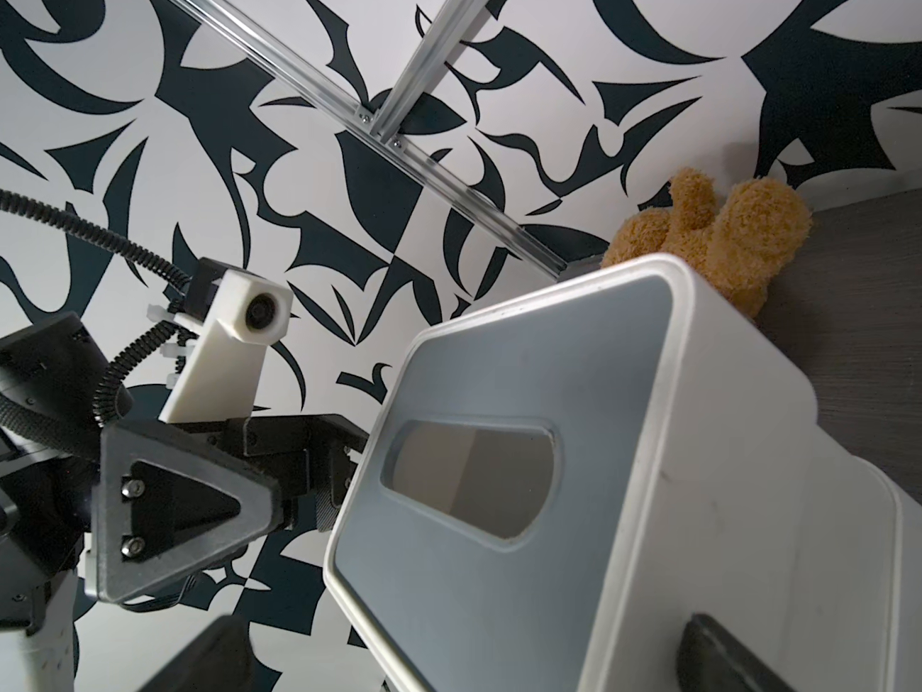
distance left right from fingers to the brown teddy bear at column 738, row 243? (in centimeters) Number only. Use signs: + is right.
22.7
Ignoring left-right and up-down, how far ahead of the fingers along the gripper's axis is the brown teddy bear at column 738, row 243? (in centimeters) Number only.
34.7
